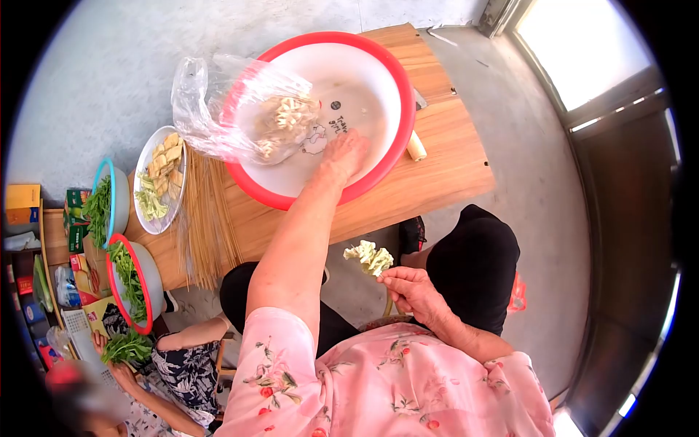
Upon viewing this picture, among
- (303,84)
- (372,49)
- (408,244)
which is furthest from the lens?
(408,244)

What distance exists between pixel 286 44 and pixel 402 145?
32.4cm

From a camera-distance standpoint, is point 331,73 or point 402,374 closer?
point 402,374

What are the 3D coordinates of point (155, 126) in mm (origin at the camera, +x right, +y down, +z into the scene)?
(-891, -426, 700)

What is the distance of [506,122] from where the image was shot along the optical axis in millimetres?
650

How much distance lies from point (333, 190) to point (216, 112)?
0.941ft

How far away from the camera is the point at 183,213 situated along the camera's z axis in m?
0.518

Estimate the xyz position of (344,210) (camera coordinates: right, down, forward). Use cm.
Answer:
(-0.1, -1.5, 46.4)

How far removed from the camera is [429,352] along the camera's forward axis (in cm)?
25.2

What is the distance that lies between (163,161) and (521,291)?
115.7 cm

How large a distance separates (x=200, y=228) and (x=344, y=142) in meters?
0.441

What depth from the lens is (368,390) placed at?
0.203 metres

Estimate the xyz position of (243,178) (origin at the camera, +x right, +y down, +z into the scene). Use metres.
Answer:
(-0.186, -0.071, 0.378)

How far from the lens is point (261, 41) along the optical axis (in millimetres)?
556

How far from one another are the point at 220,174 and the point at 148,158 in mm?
440

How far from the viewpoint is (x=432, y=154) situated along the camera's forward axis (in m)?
0.433

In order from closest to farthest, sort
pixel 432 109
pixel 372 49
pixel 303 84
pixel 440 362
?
pixel 440 362 → pixel 372 49 → pixel 303 84 → pixel 432 109

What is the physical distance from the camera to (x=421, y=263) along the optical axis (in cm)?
53.4

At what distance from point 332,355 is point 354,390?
158 mm

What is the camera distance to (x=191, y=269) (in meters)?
0.529

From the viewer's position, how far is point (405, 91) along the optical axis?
32.4 centimetres

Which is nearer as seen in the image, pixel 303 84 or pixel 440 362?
pixel 440 362

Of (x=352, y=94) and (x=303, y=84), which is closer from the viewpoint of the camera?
(x=303, y=84)
